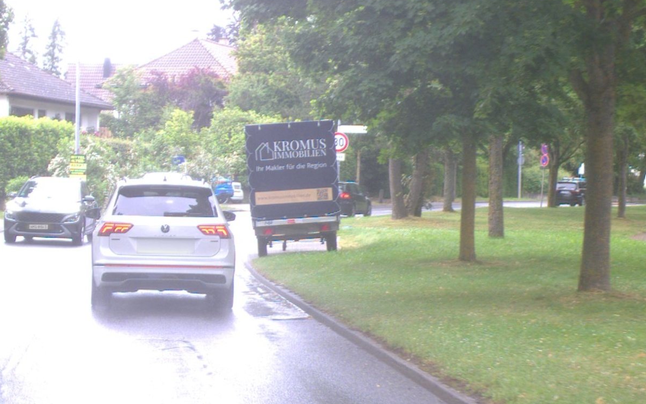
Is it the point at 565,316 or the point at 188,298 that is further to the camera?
the point at 188,298

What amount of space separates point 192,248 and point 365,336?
151 inches

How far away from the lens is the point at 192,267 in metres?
22.3

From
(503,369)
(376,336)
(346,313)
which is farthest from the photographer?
(346,313)

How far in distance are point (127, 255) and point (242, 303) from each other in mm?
1561

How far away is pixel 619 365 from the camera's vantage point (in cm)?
1437

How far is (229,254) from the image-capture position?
73.5 feet

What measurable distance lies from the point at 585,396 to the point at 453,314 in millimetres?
7424

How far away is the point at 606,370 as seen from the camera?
14.1 m

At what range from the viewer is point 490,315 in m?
19.9

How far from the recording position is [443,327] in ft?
60.1

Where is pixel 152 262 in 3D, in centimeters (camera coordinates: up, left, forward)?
(-72, 205, 2228)

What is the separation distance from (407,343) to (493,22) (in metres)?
3.59

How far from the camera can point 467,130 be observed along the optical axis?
29182 millimetres

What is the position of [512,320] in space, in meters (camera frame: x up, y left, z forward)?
(-1.22, -1.96, 19.09)

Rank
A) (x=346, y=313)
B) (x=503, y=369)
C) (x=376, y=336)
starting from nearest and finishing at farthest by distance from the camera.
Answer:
(x=503, y=369) < (x=376, y=336) < (x=346, y=313)

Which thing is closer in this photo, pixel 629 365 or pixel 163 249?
pixel 629 365

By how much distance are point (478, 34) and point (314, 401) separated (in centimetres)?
617

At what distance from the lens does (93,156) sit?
203 ft

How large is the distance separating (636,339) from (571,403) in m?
4.49

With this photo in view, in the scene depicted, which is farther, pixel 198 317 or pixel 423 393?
pixel 198 317

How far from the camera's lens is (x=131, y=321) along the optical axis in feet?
68.7

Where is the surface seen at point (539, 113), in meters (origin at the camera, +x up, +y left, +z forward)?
(1.45, -3.55, 30.36)
